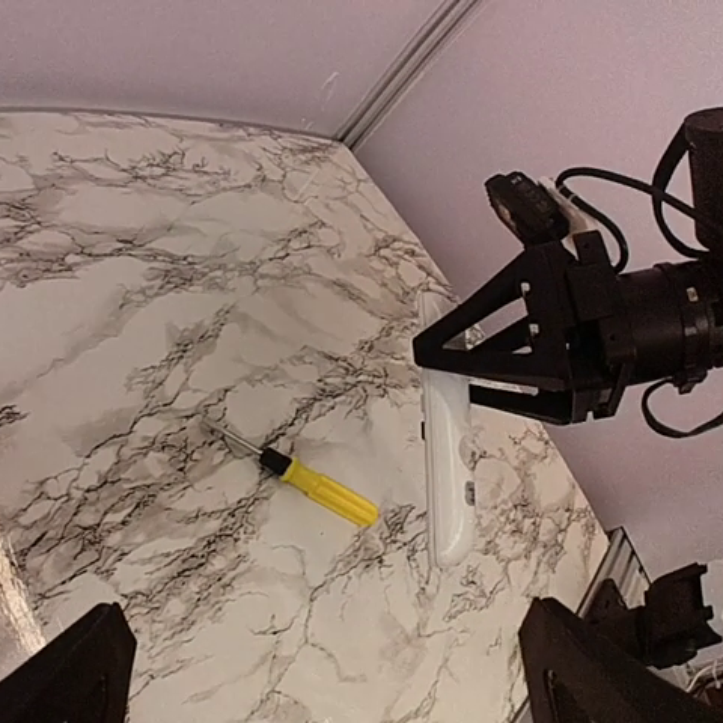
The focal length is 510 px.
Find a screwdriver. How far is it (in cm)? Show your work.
Pixel: (320, 488)
Edge pixels: (204, 421), (376, 520)
Span in the image = √((376 - 204)² + (520 - 421)²) = 198 px
Actual span ≈ 14.5 cm
Distance = focal length × actual span / span in the image = 510 × 14.5 / 198 = 37.3 cm
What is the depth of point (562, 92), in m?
0.546
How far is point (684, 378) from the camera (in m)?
0.202
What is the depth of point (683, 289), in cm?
19.4
